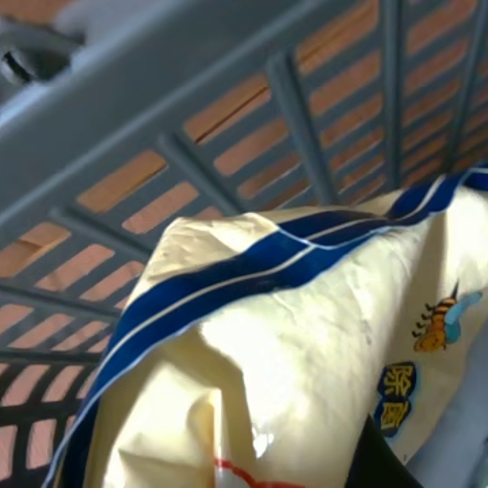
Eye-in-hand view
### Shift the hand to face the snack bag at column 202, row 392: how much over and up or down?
0.3 inches to the left, 0.9 inches up

